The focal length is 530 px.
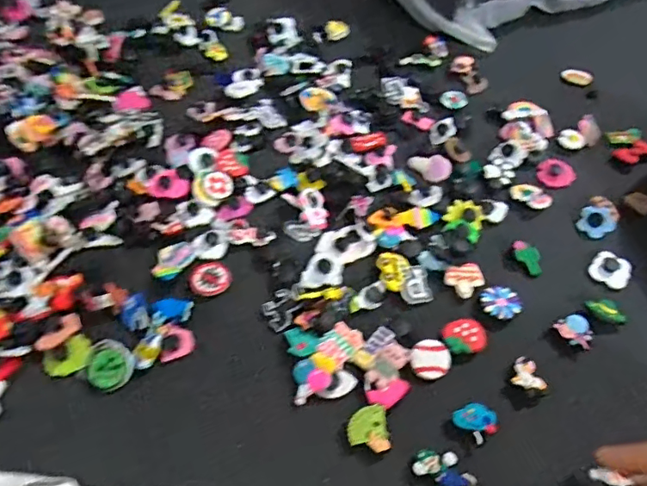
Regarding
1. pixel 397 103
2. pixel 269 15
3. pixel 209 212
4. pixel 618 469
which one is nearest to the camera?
pixel 618 469

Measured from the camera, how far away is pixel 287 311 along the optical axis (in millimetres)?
348

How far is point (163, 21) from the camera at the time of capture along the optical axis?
566mm

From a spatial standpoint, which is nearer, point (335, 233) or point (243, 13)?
point (335, 233)

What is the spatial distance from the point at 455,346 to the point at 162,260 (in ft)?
0.68

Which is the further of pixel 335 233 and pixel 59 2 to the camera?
pixel 59 2

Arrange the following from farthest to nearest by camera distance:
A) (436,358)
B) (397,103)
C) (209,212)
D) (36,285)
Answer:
(397,103) > (209,212) > (36,285) > (436,358)

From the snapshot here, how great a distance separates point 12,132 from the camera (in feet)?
1.51

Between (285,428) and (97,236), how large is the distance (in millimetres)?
201

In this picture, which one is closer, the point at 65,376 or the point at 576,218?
the point at 65,376

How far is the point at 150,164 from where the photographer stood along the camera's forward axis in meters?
0.44

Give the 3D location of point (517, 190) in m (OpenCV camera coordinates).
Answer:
(0.150, -0.041, 0.401)

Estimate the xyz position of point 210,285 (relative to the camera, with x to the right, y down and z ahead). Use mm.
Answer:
(-76, 29, 363)

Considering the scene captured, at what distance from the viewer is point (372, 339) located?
0.33 metres

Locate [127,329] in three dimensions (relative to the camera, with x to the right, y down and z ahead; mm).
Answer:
(-126, 56, 348)

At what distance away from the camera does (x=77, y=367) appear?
0.34 meters

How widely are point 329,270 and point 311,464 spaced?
4.95 inches

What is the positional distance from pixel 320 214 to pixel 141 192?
142 millimetres

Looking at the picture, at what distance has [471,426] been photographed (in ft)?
0.97

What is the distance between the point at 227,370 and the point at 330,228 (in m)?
0.13

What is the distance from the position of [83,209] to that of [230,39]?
25.4cm

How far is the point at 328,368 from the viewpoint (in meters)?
0.32

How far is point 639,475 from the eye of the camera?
0.25 metres
